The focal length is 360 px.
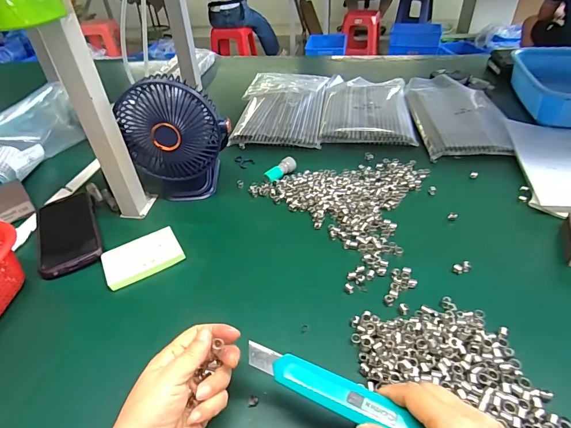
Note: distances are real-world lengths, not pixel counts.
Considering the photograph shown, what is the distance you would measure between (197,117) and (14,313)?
34.1 cm

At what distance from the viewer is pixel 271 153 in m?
0.69

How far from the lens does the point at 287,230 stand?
0.52 metres

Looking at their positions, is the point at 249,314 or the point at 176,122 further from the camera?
the point at 176,122

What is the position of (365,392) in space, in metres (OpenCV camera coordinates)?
(0.060, 0.134, 0.272)

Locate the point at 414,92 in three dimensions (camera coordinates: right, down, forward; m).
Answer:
(0.305, -0.287, 0.850)

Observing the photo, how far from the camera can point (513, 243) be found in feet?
1.57

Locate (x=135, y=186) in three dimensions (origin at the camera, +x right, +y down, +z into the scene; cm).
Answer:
(-22.3, -4.1, 53.5)

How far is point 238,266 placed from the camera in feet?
1.56

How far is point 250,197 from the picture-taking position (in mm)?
582

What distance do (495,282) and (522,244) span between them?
75mm

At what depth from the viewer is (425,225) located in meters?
0.53

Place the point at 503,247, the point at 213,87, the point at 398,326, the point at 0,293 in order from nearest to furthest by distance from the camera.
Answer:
1. the point at 398,326
2. the point at 0,293
3. the point at 503,247
4. the point at 213,87

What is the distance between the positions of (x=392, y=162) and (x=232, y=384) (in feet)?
1.49

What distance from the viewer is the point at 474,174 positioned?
59.5 centimetres

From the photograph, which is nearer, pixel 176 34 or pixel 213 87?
pixel 176 34

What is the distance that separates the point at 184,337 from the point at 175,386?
0.166 ft

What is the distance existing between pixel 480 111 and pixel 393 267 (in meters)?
0.49

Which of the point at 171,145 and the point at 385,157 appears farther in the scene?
the point at 385,157

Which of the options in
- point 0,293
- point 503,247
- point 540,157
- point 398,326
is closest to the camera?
point 398,326

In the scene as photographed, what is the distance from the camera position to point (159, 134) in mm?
495

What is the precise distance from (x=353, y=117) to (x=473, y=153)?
0.803 feet

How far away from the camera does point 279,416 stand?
322mm
